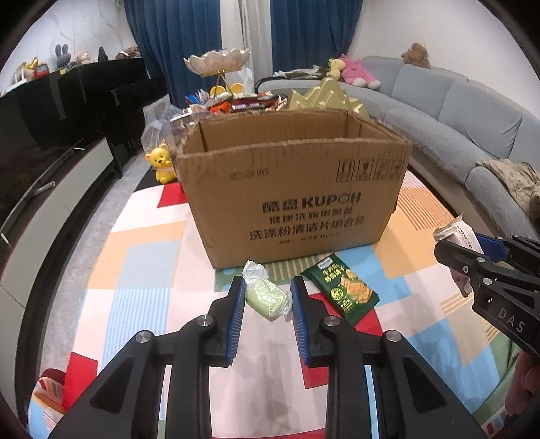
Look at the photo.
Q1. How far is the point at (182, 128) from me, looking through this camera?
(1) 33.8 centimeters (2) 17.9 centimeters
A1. 1

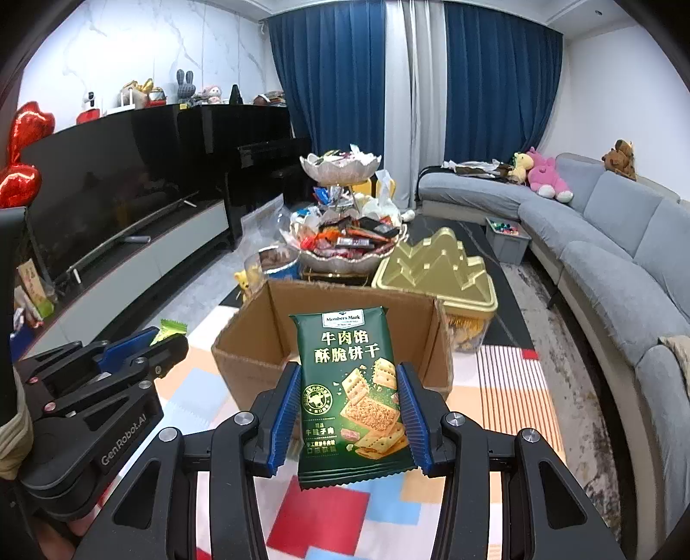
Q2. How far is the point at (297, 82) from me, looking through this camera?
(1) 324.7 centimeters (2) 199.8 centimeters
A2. 2

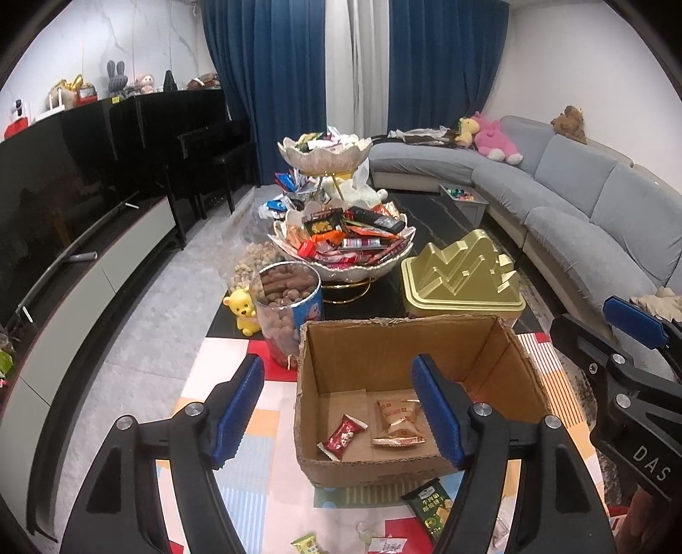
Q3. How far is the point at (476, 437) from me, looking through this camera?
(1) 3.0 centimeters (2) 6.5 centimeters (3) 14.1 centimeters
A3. 2

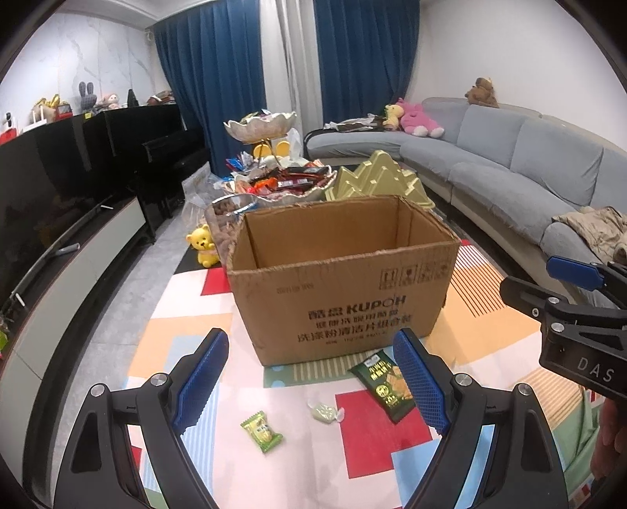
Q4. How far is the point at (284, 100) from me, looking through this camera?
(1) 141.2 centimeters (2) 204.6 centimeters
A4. 2

